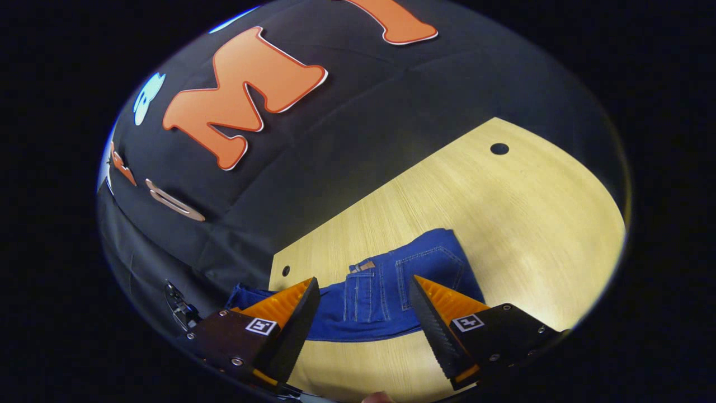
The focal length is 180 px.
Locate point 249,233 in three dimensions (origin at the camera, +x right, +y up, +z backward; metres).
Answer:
(-0.387, -0.108, -0.542)

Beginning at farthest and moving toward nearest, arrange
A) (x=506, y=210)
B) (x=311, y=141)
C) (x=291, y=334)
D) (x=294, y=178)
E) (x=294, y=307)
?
(x=294, y=178)
(x=311, y=141)
(x=506, y=210)
(x=294, y=307)
(x=291, y=334)

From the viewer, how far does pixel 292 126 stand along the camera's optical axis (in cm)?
31.5

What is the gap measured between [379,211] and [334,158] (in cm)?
20.3

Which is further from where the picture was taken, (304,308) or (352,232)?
(352,232)

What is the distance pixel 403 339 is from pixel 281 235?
0.53 metres

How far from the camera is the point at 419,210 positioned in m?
0.42

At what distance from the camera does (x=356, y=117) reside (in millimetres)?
338

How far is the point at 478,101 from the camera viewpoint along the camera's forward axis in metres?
0.35

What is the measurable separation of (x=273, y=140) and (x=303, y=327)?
374 millimetres

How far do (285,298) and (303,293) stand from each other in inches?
0.61

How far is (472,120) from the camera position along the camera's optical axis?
1.339ft

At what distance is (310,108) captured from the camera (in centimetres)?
29.7

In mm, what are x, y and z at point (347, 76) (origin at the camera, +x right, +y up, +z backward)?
(-23, 284, -261)

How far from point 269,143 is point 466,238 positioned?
455 millimetres

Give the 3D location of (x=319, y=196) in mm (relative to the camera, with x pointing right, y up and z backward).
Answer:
(-113, 30, -491)

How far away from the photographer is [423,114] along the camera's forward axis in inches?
14.38

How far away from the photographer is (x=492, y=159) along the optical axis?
35.2cm

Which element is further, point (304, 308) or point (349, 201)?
point (349, 201)

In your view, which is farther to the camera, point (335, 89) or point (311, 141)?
point (311, 141)

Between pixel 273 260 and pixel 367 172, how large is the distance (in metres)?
0.56

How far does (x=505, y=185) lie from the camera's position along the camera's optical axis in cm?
29.1

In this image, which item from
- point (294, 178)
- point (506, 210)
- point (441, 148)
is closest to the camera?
point (506, 210)
